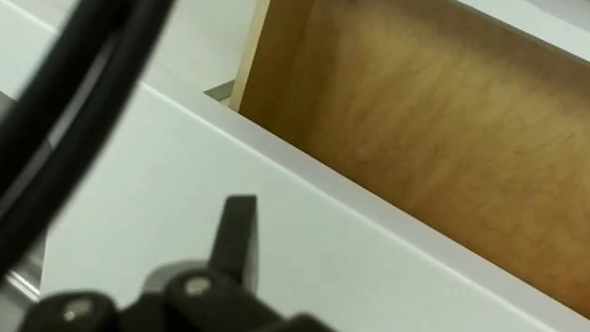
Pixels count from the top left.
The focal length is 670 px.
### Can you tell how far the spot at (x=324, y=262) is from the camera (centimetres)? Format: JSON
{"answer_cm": 56.4}

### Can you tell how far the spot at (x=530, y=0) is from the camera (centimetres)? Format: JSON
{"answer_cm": 45.1}

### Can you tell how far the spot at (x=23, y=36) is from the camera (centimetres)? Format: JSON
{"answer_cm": 65.8}

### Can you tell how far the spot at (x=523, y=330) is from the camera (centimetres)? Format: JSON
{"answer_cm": 49.0}

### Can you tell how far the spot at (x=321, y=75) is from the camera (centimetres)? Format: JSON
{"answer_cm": 69.2}

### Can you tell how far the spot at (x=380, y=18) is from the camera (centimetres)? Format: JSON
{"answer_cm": 63.2}

